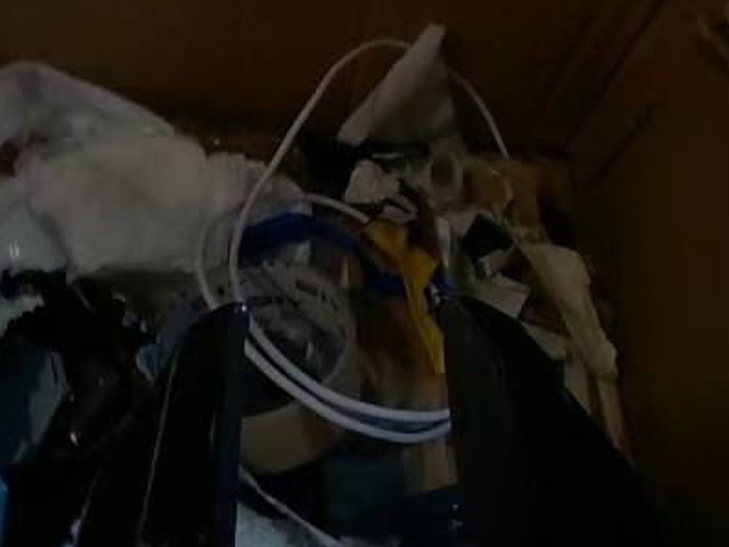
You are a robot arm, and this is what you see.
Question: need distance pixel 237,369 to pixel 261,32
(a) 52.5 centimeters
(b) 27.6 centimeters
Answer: (b)

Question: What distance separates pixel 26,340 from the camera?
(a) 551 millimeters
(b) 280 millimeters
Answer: (b)

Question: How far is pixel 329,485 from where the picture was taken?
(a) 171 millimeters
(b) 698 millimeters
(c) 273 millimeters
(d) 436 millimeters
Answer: (c)

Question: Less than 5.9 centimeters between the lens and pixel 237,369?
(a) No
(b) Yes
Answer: (a)

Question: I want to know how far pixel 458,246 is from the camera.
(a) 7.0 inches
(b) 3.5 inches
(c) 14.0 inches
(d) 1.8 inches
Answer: (c)

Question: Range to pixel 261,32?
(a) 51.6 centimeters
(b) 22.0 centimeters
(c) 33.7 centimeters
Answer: (c)

